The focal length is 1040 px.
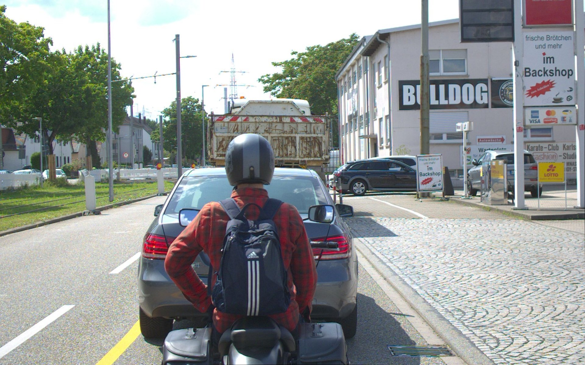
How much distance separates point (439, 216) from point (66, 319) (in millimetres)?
16435

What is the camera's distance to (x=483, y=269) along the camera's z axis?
1393 centimetres

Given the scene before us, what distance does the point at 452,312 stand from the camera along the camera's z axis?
10.4 metres

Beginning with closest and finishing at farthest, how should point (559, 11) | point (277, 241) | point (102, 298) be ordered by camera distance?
point (277, 241) < point (102, 298) < point (559, 11)

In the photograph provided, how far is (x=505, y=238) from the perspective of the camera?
1834 cm

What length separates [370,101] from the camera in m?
66.7

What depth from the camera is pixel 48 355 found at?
27.1 feet

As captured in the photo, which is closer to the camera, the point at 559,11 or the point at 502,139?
the point at 559,11

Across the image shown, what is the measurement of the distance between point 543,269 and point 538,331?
4.68 meters

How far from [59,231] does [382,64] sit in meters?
38.2

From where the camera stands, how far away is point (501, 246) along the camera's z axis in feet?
56.0

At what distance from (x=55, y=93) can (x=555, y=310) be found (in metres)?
64.0

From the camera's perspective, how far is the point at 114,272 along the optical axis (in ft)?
47.2

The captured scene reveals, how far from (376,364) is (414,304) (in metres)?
3.39

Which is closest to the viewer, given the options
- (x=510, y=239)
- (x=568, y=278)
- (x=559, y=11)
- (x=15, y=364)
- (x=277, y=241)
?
(x=277, y=241)

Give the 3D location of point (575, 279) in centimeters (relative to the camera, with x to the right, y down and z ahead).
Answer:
(337, 119, 1235)

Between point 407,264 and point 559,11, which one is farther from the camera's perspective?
point 559,11

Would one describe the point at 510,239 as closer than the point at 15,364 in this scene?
No

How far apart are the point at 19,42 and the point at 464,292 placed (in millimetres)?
49394

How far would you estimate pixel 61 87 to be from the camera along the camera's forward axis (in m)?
71.4

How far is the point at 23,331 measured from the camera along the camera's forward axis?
31.0ft

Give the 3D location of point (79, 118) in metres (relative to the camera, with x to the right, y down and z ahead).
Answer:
(-14.87, -4.25, 73.45)

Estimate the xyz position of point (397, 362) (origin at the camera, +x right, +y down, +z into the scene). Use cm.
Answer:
(83, 142, 811)
